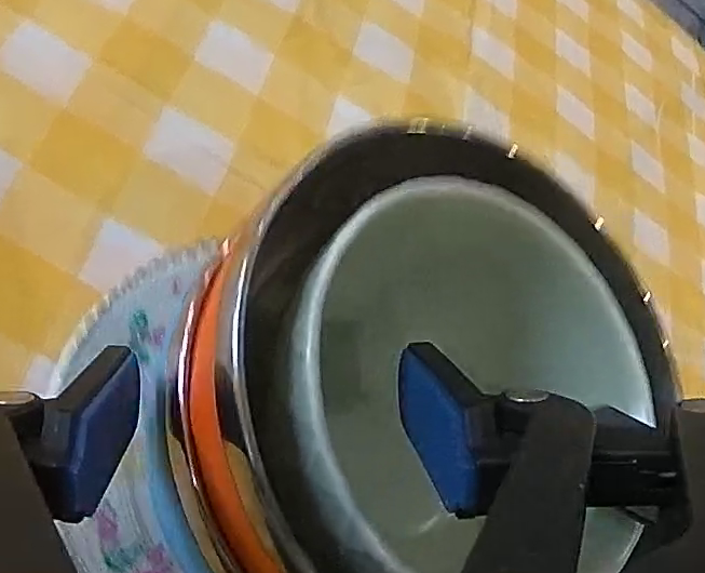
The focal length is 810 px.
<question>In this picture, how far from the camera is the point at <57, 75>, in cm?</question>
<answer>roughly 25.4 cm</answer>
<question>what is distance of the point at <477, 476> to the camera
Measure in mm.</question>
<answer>roughly 103 mm</answer>
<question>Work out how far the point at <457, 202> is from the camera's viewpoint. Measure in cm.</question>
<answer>roughly 17.0 cm</answer>
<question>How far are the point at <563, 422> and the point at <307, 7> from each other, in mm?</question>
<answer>roughly 282 mm</answer>
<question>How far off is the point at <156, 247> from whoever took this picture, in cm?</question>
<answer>roughly 25.2 cm</answer>
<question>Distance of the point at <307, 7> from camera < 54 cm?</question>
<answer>yes</answer>
